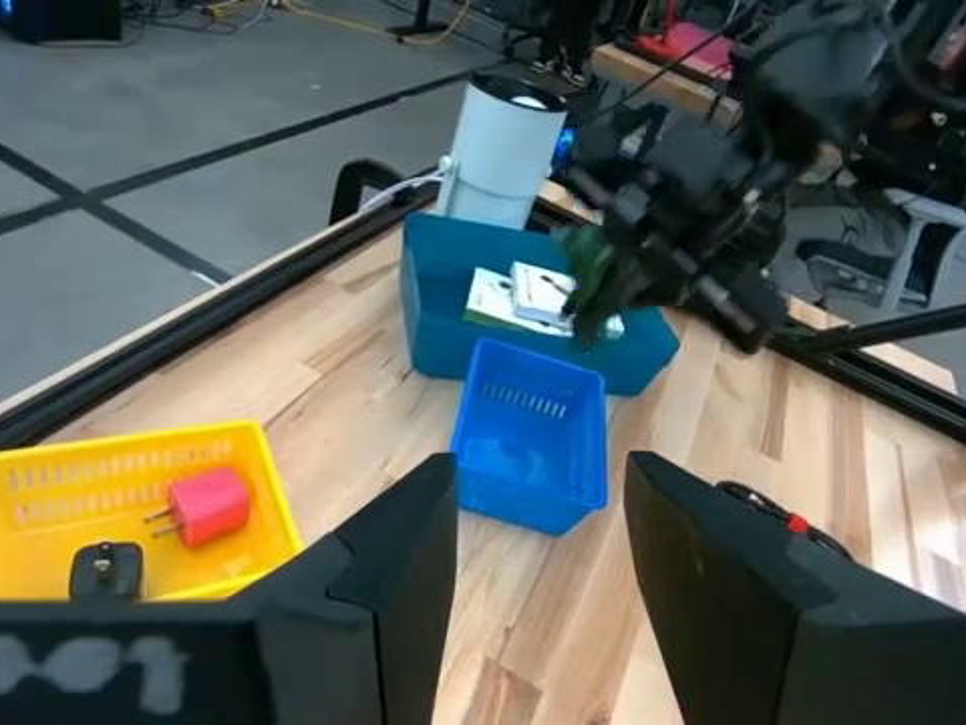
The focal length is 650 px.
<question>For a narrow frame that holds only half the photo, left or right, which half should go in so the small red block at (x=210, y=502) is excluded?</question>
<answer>Right</answer>
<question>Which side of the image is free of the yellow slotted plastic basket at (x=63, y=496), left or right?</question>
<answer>Right</answer>
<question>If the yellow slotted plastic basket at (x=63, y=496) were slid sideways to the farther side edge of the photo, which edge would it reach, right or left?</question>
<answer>Right</answer>
